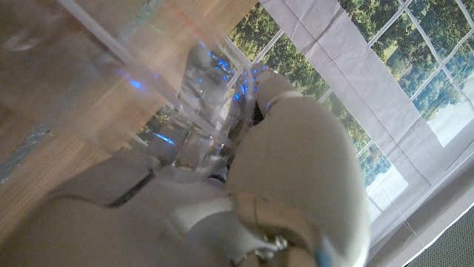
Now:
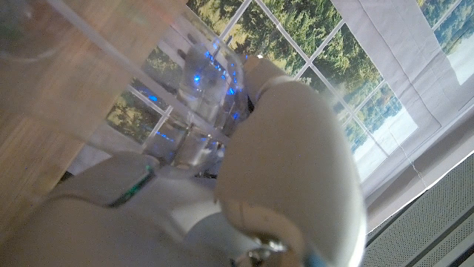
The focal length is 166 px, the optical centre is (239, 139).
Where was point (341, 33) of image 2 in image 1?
[330, 99]
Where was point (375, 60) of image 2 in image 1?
[361, 123]
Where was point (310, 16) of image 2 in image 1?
[302, 85]
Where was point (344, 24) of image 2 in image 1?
[332, 92]
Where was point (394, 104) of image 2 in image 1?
[383, 162]
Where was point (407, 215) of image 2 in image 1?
out of view
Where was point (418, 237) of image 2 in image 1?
out of view
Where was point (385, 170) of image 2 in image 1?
[380, 225]
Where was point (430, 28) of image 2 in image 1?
[408, 98]
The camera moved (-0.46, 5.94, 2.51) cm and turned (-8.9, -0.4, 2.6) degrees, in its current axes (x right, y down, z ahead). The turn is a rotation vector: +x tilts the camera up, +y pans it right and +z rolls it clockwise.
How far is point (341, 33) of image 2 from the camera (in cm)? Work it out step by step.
Match in image 1: (330, 99)
Lens distortion: small, but non-square pixels can throw off triangulation
Depth by eye ≈ 40.9 cm
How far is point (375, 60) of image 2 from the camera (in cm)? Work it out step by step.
Match in image 1: (361, 123)
Lens distortion: small, but non-square pixels can throw off triangulation
Depth by eye ≈ 43.6 cm
